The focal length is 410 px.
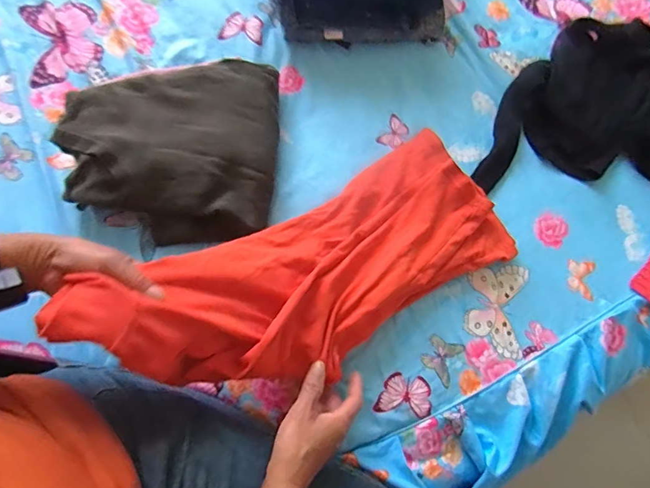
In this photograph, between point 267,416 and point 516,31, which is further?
point 516,31

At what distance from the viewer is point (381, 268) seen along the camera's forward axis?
0.53 meters

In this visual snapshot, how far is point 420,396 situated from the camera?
0.53 meters

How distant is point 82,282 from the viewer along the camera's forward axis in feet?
1.19

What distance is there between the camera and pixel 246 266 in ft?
1.52

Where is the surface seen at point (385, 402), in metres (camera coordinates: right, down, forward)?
(0.075, 0.200, 0.527)

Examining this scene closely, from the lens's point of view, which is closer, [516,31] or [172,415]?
[172,415]

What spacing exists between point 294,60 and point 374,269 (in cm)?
37.9

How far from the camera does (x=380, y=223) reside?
565 millimetres

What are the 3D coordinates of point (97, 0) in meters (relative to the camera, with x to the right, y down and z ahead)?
(-0.381, -0.406, 0.673)

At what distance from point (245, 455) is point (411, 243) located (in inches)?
12.57

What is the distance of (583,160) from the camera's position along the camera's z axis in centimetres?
64.2

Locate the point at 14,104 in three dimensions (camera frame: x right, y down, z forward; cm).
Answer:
(-46.9, -21.0, 60.2)

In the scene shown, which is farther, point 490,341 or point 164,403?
point 490,341

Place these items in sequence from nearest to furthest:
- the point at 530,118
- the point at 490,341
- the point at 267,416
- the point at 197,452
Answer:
the point at 197,452 < the point at 267,416 < the point at 490,341 < the point at 530,118

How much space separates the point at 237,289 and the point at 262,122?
0.26 m

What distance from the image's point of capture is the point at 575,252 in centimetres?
61.7

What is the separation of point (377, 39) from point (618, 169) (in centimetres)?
42.0

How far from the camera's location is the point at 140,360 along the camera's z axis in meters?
0.36

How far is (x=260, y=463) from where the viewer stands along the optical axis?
42.4cm

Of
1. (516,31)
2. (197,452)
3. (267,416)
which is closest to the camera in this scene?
(197,452)

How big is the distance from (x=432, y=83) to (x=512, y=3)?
0.740 ft

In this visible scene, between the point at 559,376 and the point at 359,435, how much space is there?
0.880 ft
